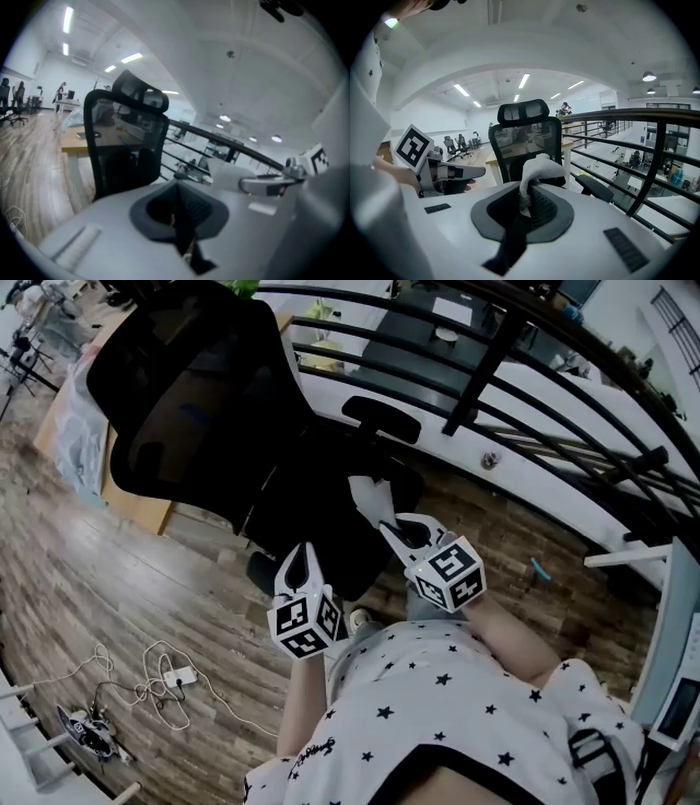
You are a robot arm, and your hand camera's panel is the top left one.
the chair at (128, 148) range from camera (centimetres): 38
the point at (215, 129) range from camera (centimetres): 642
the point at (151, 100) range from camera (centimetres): 46
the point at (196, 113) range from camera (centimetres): 457
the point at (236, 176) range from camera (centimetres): 14
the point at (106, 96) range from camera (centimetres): 26
